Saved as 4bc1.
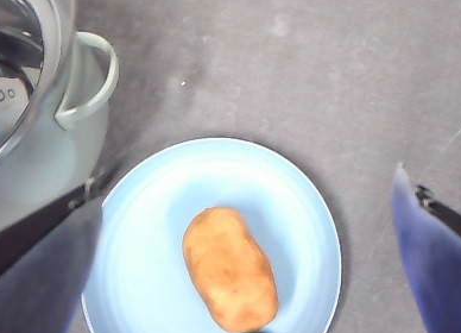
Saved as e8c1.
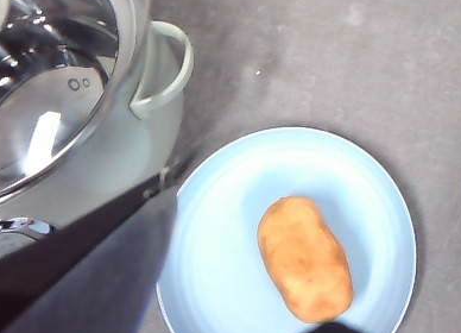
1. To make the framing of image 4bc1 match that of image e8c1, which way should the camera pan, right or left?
Left.
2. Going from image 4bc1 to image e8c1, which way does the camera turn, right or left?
Left.
